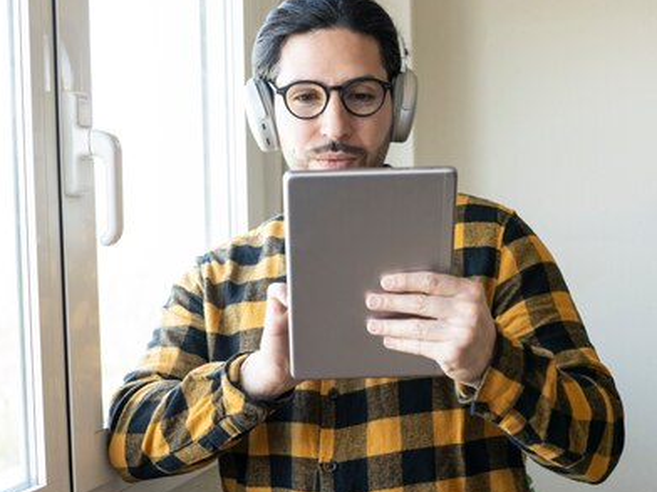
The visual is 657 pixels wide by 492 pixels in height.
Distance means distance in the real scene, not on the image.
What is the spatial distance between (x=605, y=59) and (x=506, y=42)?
0.21 metres

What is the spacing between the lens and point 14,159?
1.20 metres

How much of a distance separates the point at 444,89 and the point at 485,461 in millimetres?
1171

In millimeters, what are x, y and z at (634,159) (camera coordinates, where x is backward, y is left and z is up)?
(-2102, -637, 180)

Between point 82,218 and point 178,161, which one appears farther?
point 178,161

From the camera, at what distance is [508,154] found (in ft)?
7.16

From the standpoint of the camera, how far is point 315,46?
1.25 m

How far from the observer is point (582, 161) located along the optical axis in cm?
214

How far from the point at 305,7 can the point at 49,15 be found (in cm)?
32

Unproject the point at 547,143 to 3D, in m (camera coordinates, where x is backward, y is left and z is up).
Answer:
(-2.16, -0.47, 0.22)

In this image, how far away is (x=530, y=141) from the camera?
2.17 m

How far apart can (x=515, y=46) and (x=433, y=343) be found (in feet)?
4.46

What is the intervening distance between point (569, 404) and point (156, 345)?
20.9 inches

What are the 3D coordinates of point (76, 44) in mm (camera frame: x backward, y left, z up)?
(-1281, 322, 257)

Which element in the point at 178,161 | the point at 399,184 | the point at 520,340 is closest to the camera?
the point at 399,184

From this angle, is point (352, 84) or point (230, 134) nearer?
point (352, 84)

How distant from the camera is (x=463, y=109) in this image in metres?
2.21

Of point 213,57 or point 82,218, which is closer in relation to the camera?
point 82,218

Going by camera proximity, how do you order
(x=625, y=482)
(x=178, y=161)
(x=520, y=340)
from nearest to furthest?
1. (x=520, y=340)
2. (x=178, y=161)
3. (x=625, y=482)

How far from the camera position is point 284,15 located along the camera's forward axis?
1.28 m

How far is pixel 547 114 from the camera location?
2.15 meters

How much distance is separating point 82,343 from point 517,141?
3.91 feet

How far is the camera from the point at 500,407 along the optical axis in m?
1.03
